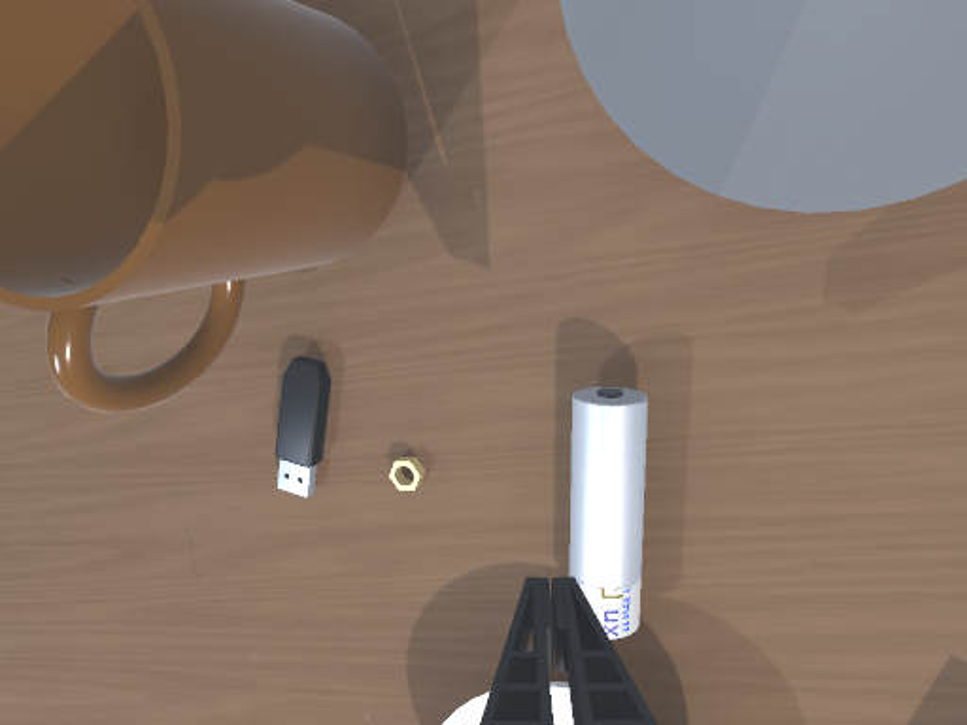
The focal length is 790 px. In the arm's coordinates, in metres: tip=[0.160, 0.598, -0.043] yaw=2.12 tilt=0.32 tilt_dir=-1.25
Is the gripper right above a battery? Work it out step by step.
Battery: pixel (609, 503)
Spot straight below the gripper: (596, 508)
Offset right in the image ~ 0.004 m
Offset up in the image ~ 0.002 m
Image right, in the arm's axes = (cos(yaw), sin(yaw)) = (cos(2.12), sin(2.12)) = (-0.522, 0.853)
Image up, in the arm's axes = (-sin(yaw), cos(yaw)) = (-0.853, -0.522)
Move = offset right * image right + offset up * image up = 0.004 * (-0.522, 0.853) + 0.002 * (-0.853, -0.522) = (-0.004, 0.002) m
Target = tip + move = (0.160, 0.598) + (-0.004, 0.002) = (0.156, 0.600) m
Distance to move = sqrt((-0.004)**2 + 0.002**2) = 0.004 m
Lined up (within 0.02 m)? 0.004 < 0.02, so yes
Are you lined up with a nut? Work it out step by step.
Nut: pixel (401, 478)
Spot straight below the gripper: (596, 508)
Offset right in the image ~ -0.069 m
Offset up in the image ~ -0.005 m (as if seen from straight overhead; perspective puts the point's pixel above the landing spot)
Image right, in the arm's axes = (cos(yaw), sin(yaw)) = (cos(2.12), sin(2.12)) = (-0.522, 0.853)
Image up, in the arm's axes = (-sin(yaw), cos(yaw)) = (-0.853, -0.522)
Move = offset right * image right + offset up * image up = -0.069 * (-0.522, 0.853) + (-0.005) * (-0.853, -0.522) = (0.040, -0.056) m
Target = tip + move = (0.160, 0.598) + (0.040, -0.056) = (0.200, 0.542) m
Distance to move = sqrt(0.040**2 + (-0.056)**2) = 0.069 m
Lined up (within 0.02 m)? 0.069 >= 0.02, so no
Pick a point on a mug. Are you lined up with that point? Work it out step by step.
Mug: pixel (237, 178)
Spot straight below the gripper: (596, 508)
Offset right in the image ~ -0.065 m
Offset up in the image ~ 0.091 m
Image right, in the arm's axes = (cos(yaw), sin(yaw)) = (cos(2.12), sin(2.12)) = (-0.522, 0.853)
Image up, in the arm's axes = (-sin(yaw), cos(yaw)) = (-0.853, -0.522)
Move = offset right * image right + offset up * image up = -0.065 * (-0.522, 0.853) + 0.091 * (-0.853, -0.522) = (-0.044, -0.103) m
Target = tip + move = (0.160, 0.598) + (-0.044, -0.103) = (0.116, 0.495) m
Distance to move = sqrt((-0.044)**2 + (-0.103)**2) = 0.112 m
Lined up (within 0.02 m)? 0.112 >= 0.02, so no
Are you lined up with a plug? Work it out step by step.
Plug: pixel (303, 423)
Spot straight below the gripper: (596, 508)
Offset right in the image ~ -0.100 m
Offset up in the image ~ 0.014 m
Image right, in the arm's axes = (cos(yaw), sin(yaw)) = (cos(2.12), sin(2.12)) = (-0.522, 0.853)
Image up, in the arm's axes = (-sin(yaw), cos(yaw)) = (-0.853, -0.522)
Move = offset right * image right + offset up * image up = -0.100 * (-0.522, 0.853) + 0.014 * (-0.853, -0.522) = (0.040, -0.093) m
Target = tip + move = (0.160, 0.598) + (0.040, -0.093) = (0.200, 0.505) m
Distance to move = sqrt(0.040**2 + (-0.093)**2) = 0.101 m
Lined up (within 0.02 m)? 0.101 >= 0.02, so no
